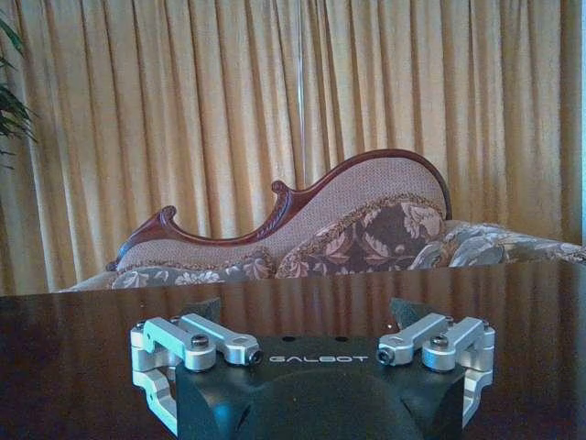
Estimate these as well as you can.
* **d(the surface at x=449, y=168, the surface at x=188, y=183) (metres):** 1.64
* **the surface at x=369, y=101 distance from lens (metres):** 2.21
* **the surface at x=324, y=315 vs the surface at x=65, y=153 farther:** surface at x=65, y=153
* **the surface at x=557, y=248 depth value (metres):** 0.94
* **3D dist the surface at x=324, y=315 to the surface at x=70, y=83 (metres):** 2.52
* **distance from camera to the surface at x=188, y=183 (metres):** 2.29
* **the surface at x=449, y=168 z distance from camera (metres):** 2.22
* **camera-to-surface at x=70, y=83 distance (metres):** 2.25
